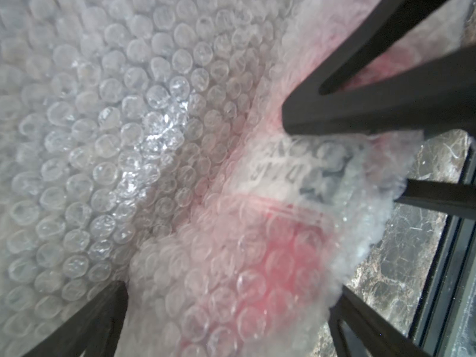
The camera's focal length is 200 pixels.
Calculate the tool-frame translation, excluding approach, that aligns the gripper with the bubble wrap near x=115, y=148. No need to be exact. 5 cm to the left and 6 cm up.
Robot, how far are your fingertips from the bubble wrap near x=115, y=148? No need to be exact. 8 cm.
